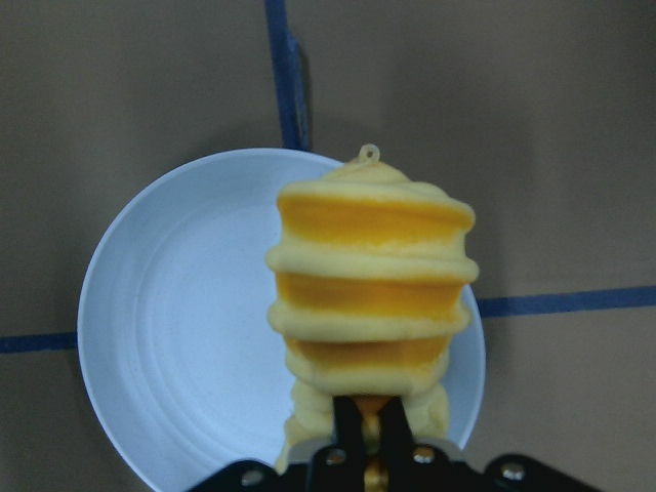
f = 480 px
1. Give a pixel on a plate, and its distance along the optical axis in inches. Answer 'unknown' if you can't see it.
(186,328), 10 inches
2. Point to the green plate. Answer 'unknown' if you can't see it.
unknown
